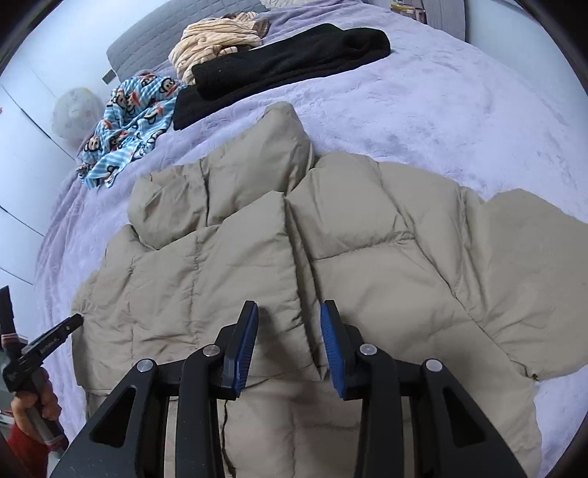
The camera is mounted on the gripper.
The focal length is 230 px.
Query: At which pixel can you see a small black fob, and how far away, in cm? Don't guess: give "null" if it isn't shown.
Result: null
